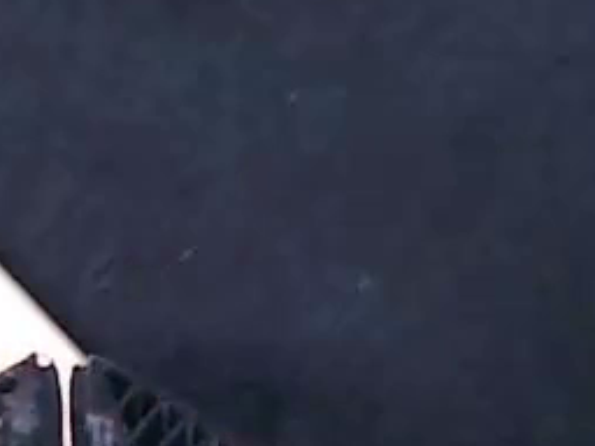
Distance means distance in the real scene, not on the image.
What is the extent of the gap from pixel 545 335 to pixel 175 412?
79 millimetres

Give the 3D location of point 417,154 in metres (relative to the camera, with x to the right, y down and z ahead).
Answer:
(0.018, -0.011, 0.169)

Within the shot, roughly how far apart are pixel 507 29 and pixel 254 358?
66 mm

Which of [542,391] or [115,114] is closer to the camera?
[115,114]

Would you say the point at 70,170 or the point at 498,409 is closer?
the point at 70,170

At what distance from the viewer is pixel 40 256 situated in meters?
0.148

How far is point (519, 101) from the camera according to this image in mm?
175

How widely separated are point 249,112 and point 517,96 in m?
0.044

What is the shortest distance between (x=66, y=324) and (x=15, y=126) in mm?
29

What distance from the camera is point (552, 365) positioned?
6.96 inches

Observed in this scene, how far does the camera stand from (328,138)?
0.164 metres

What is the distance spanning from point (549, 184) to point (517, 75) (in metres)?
0.018

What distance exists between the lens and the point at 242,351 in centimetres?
15.9

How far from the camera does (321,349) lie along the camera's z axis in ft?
0.535

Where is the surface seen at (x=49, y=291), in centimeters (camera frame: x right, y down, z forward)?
(-3.5, 1.0, 14.9)

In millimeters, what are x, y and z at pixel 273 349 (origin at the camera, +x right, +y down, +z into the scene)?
(-4, 19, 160)

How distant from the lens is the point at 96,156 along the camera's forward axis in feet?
0.496

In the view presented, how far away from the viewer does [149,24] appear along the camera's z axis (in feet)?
0.505

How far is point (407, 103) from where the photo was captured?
16.8 centimetres

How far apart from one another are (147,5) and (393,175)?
0.046m
